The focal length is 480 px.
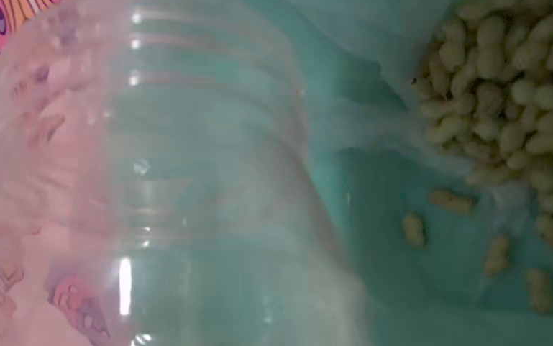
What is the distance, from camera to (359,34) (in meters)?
0.319

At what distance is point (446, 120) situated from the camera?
1.207 ft

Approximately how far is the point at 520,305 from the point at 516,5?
0.562ft

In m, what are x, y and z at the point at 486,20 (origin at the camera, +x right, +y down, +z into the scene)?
(0.111, -0.078, 0.348)

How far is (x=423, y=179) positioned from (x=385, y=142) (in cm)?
4.3

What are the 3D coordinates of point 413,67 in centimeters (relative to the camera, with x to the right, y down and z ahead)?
(8.0, -6.0, 37.1)

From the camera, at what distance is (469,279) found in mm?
390

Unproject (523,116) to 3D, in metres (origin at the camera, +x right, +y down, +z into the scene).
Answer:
(0.131, -0.026, 0.343)

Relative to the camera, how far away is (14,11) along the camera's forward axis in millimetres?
459

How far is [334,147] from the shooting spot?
373mm

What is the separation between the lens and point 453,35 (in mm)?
354

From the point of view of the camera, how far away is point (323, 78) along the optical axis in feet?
1.164

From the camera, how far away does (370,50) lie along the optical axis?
33.9 centimetres

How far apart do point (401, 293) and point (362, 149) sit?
98 millimetres

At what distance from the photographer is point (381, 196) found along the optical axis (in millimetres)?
403
